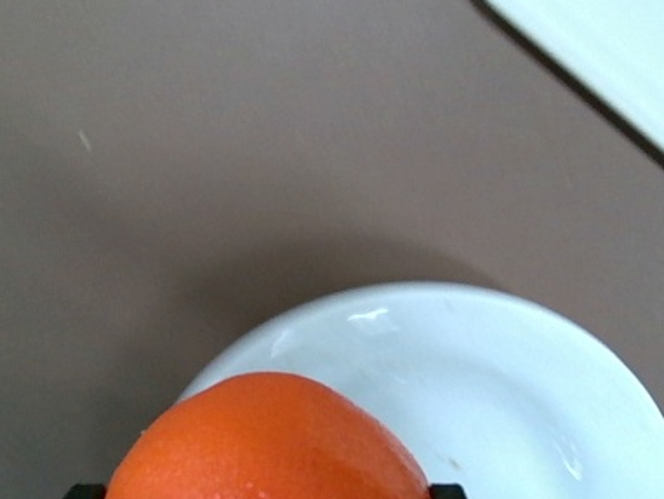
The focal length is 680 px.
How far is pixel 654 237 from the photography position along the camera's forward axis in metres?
0.287

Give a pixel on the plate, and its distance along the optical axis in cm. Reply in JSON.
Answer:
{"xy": [531, 423], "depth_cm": 28.1}

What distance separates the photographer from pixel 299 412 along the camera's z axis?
0.140 m

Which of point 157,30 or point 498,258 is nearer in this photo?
point 157,30

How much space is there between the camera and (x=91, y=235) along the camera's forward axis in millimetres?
270

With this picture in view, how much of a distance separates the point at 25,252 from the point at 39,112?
0.057 meters

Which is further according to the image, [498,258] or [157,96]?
[498,258]

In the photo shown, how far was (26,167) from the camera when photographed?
26.2 centimetres

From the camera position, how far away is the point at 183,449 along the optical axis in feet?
0.434

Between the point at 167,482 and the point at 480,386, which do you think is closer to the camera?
the point at 167,482

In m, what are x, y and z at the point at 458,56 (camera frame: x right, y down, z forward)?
(0.049, -0.075, 0.264)

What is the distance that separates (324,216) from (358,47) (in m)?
0.067

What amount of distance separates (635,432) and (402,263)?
0.111m

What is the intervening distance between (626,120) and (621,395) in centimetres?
10.8

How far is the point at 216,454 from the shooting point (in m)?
0.129

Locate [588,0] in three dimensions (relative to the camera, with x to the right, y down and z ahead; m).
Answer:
(0.097, -0.094, 0.258)

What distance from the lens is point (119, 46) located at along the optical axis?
0.254 metres

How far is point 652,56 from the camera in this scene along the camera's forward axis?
0.866 ft
